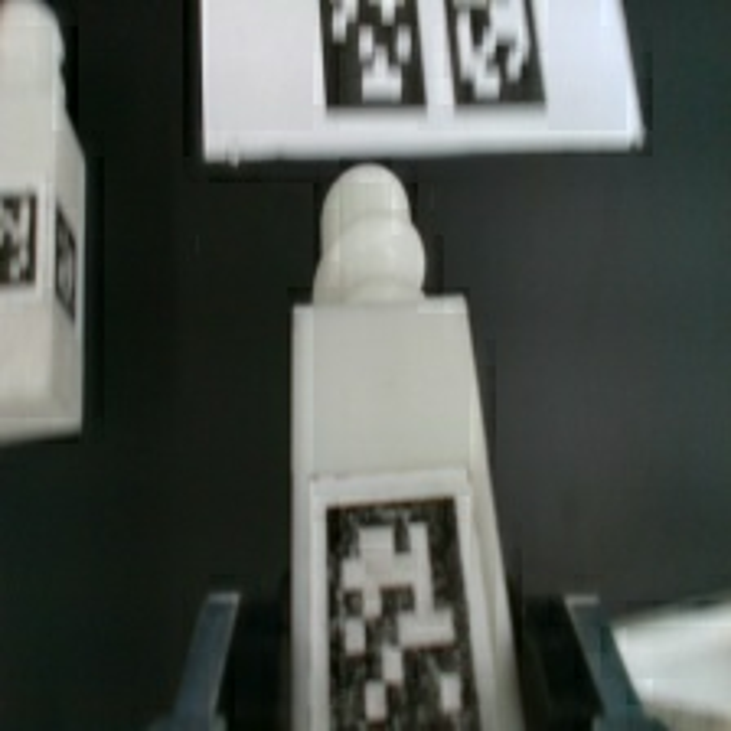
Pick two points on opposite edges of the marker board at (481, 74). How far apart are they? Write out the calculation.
Actual span ≈ 20.6 cm
Edges: (205, 81), (632, 71)
Span in pixels = sqrt((632 - 205)^2 + (81 - 71)^2) = 427 px
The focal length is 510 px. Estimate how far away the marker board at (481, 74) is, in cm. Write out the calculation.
Distance from the camera = focal length * actual span / span in pixels = 510 * 20.6 / 427 = 24.6 cm
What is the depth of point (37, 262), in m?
0.170
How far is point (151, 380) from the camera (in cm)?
19.6
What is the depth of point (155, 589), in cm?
18.5
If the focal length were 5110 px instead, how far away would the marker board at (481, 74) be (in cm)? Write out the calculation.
Distance from the camera = focal length * actual span / span in pixels = 5110 * 20.6 / 427 = 246.5 cm
